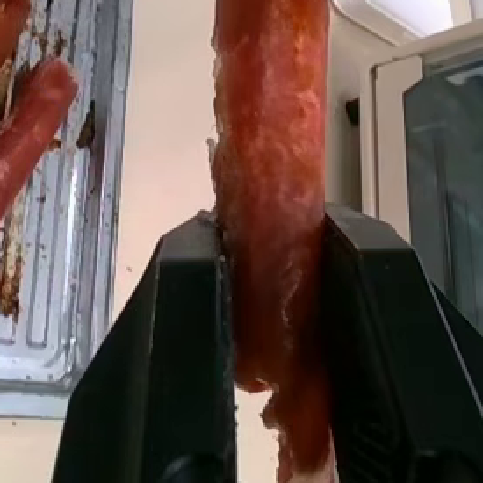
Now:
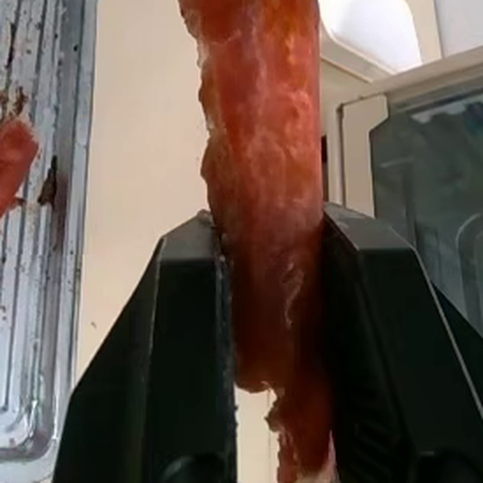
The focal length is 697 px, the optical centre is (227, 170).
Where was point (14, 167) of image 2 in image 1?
[55, 106]
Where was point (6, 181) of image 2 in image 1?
[46, 120]
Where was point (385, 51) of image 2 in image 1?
[415, 15]
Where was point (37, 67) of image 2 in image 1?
[76, 12]
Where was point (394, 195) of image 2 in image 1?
[425, 162]
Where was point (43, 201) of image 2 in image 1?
[80, 144]
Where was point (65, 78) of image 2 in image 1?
[103, 24]
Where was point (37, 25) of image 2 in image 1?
out of view
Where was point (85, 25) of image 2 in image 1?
out of view
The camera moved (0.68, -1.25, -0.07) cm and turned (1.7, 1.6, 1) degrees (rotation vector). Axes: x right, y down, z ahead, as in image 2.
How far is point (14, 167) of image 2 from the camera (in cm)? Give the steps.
Same point in image 1: (55, 106)
Lens distortion: small
With the camera's turn undone = (55, 106) rotated by (-1.7, -1.6, -1) degrees = (34, 130)
Parallax in y = 130 - 167 = -37 px
Pixels from centre = 130 - 170 = -40 px
Depth = (focal length × move down - pixels from centre × move ahead) / parallax = (697 × (-1.25) - (-40) × (-0.07)) / (-37) = (-871.25 - 2.8) / (-37) = -874.05 / (-37) = 23.6 cm
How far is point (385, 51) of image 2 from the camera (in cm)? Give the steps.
Same point in image 1: (415, 15)
Lens distortion: small
With the camera's turn undone = (415, 15) rotated by (-1.7, -1.6, -1) degrees = (391, 35)
Parallax in y = 35 - 51 = -16 px
Pixels from centre = 35 - 170 = -135 px
Depth = (focal length × move down - pixels from centre × move ahead) / parallax = (697 × (-1.25) - (-135) × (-0.07)) / (-16) = (-871.25 - 9.45) / (-16) = -880.7 / (-16) = 55.0 cm
